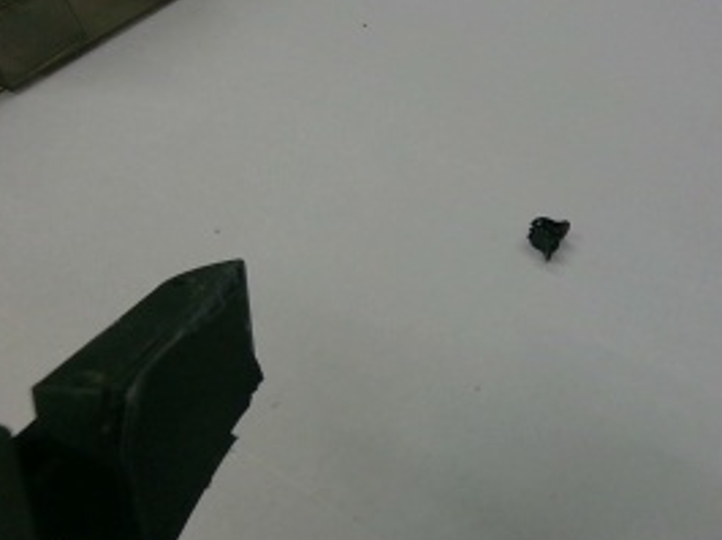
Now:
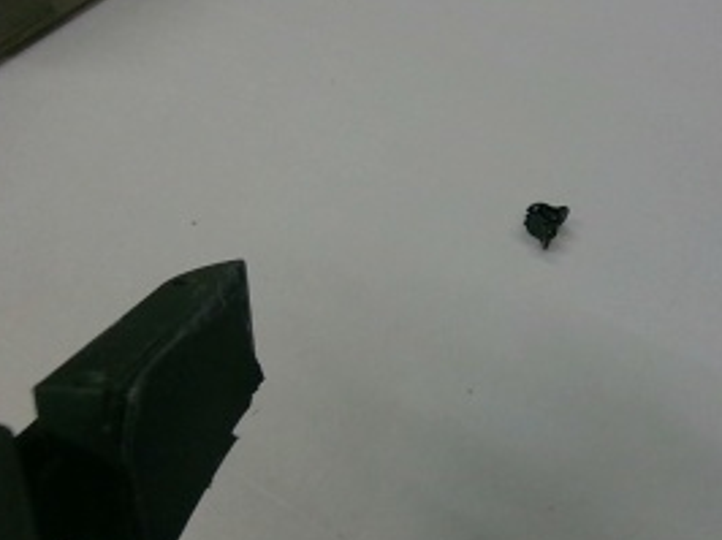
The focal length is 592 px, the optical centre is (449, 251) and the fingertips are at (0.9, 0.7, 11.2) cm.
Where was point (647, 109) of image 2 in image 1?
[643, 135]
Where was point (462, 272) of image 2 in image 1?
[469, 280]
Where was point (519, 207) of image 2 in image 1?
[523, 221]
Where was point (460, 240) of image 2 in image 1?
[466, 250]
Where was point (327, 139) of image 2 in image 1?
[340, 156]
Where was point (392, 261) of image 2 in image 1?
[401, 269]
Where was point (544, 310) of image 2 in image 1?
[546, 316]
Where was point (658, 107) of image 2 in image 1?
[654, 132]
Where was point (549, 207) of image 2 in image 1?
[551, 221]
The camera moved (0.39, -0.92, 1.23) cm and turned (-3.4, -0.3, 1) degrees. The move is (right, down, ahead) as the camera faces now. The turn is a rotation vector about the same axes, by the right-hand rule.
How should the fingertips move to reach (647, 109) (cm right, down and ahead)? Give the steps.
Same point in image 1: (643, 135)
Lens distortion: small
Without the rotation = (643, 135) rotated by (3.4, 0.3, -1) degrees = (647, 94)
Disparity in y = 94 − 109 = -15 px
Pixels from centre = 94 − 251 = -157 px
Depth = (focal length × move down − pixels from centre × move ahead) / disparity = (592 × (-0.92) − (-157) × 1.23) / (-15) = (-544.64 − (-193.11)) / (-15) = -351.53 / (-15) = 23.4 cm
Right of the camera = (x − centre x) × depth / focal length = (647 − 449) × 23.4 / 592 = 7.8 cm
Down from the camera = (y − centre y) × depth / focal length = (109 − 251) × 23.4 / 592 = -5.6 cm
Offset = (right, down, depth) − fingertips = (7.8, -5.6, 23.4) − (0.9, 0.7, 11.2) = (6.9, -6.3, 12.2) cm
Between the fingers? no
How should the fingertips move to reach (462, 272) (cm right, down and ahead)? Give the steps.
Same point in image 1: (469, 280)
Lens distortion: small
Without the rotation = (469, 280) rotated by (3.4, 0.3, -1) degrees = (472, 244)
Disparity in y = 244 − 272 = -28 px
Pixels from centre = 244 − 251 = -7 px
Depth = (focal length × move down − pixels from centre × move ahead) / disparity = (592 × (-0.92) − (-7) × 1.23) / (-28) = (-544.64 − (-8.61)) / (-28) = -536.03 / (-28) = 19.1 cm
Right of the camera = (x − centre x) × depth / focal length = (462 − 449) × 19.1 / 592 = 0.4 cm
Down from the camera = (y − centre y) × depth / focal length = (272 − 251) × 19.1 / 592 = 0.7 cm
Offset = (right, down, depth) − fingertips = (0.4, 0.7, 19.1) − (0.9, 0.7, 11.2) = (-0.5, 0.0, 7.9) cm
Between the fingers? no
